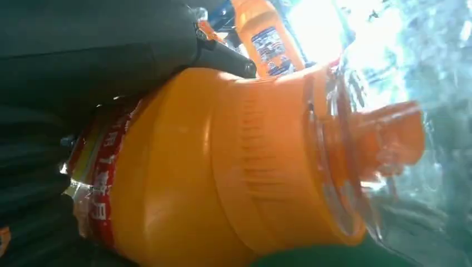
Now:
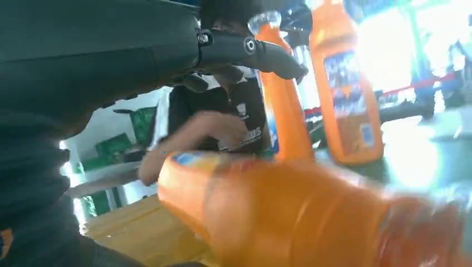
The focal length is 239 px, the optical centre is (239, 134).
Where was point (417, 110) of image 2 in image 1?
hidden
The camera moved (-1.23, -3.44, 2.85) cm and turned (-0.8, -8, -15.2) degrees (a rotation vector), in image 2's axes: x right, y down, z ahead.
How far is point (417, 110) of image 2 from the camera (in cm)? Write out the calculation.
Match in image 1: hidden, so can't triangulate
Depth ≈ 76.4 cm
